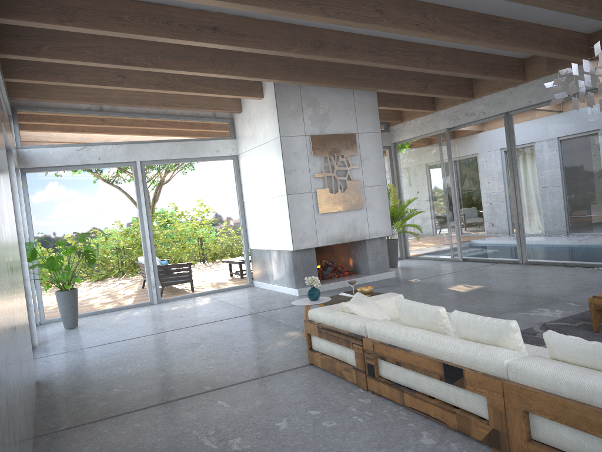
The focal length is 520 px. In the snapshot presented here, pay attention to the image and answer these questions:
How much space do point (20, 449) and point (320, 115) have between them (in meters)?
7.20

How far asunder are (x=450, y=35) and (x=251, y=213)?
17.0 feet

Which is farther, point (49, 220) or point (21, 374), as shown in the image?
point (49, 220)

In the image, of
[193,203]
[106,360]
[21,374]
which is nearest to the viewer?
[21,374]

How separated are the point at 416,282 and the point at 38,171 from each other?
6721mm

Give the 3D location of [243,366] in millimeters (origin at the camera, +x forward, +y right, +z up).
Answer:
(5017, -557, -1355)

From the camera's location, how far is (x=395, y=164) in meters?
12.3

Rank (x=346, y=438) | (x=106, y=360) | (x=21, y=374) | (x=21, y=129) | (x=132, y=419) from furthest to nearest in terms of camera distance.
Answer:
1. (x=21, y=129)
2. (x=106, y=360)
3. (x=132, y=419)
4. (x=21, y=374)
5. (x=346, y=438)

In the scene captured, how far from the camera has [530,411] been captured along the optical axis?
2601mm

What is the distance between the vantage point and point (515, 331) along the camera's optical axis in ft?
9.69

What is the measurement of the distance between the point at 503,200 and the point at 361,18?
521 centimetres

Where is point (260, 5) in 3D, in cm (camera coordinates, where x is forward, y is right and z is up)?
(536, -42, 227)

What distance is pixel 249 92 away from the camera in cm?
896

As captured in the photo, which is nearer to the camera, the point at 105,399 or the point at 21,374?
the point at 21,374

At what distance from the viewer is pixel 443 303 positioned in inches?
270

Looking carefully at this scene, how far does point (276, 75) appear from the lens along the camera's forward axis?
8.00 m

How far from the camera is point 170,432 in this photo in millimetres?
3641

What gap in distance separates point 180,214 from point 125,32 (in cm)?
462

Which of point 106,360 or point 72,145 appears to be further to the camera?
point 72,145

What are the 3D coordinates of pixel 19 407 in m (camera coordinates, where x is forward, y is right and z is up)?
(3.01, -1.63, -1.05)

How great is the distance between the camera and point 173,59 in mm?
7310

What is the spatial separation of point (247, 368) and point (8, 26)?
5.12 metres

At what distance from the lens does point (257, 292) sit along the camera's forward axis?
384 inches
